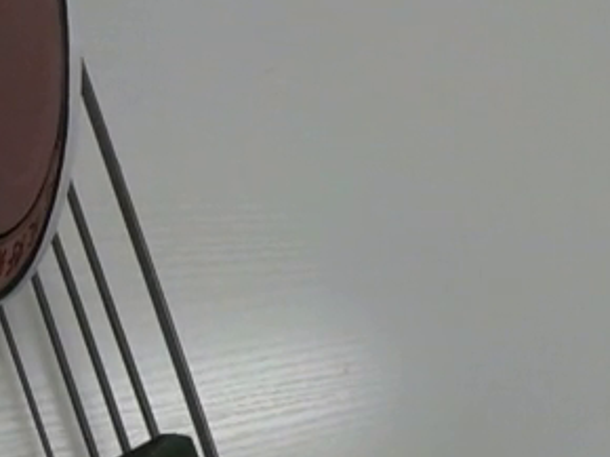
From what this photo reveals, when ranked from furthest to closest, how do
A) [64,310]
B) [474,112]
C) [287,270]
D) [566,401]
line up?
[474,112] > [566,401] > [287,270] > [64,310]

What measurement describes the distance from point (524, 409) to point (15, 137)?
30.0cm

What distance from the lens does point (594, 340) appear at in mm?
482

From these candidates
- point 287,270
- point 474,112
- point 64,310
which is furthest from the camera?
point 474,112

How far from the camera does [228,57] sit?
0.446m

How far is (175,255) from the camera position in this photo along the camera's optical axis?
0.403m

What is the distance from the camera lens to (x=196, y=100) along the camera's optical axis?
1.417 ft

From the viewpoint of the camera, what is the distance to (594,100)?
0.540 meters

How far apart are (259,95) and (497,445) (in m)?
0.224

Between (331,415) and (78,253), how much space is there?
0.454 feet

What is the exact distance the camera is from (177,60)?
1.425 feet

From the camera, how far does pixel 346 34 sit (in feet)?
1.568

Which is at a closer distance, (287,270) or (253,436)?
(253,436)

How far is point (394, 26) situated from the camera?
49.3 centimetres

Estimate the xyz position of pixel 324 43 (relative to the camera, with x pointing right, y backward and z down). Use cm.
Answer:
(1.3, -47.1, -10.0)

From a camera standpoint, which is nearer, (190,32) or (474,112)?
(190,32)

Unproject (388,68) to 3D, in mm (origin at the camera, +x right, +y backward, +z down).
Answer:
(48, -482, -90)

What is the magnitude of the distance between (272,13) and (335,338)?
17.6 centimetres

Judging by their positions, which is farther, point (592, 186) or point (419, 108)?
point (592, 186)

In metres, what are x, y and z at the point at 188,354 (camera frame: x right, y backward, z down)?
(-0.053, -0.390, 0.059)

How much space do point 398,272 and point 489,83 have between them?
0.469 ft

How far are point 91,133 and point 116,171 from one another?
0.066ft

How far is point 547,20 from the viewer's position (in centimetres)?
54.5
